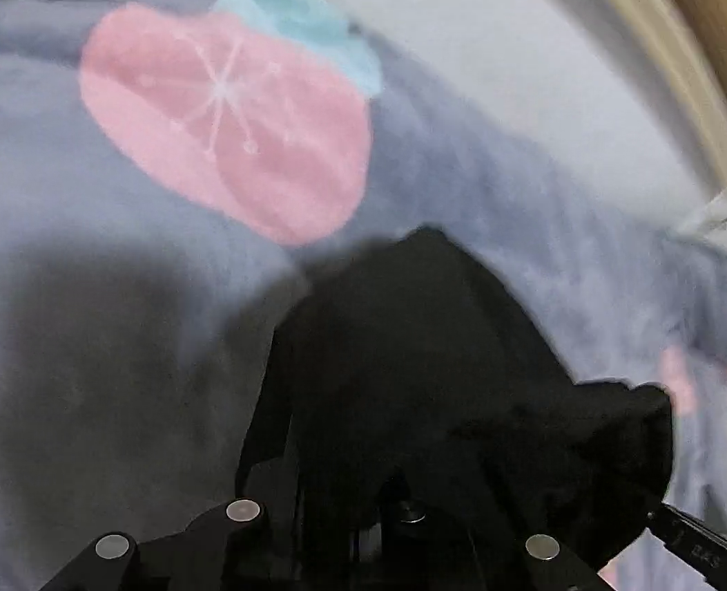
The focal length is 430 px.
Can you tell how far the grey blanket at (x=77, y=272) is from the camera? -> Around 6.0 inches
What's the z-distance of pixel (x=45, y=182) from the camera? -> Around 6.2 inches
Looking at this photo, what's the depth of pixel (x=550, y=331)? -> Around 13.4 inches
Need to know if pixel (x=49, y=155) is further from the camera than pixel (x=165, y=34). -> No
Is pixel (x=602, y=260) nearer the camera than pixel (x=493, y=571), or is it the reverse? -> Pixel (x=493, y=571)
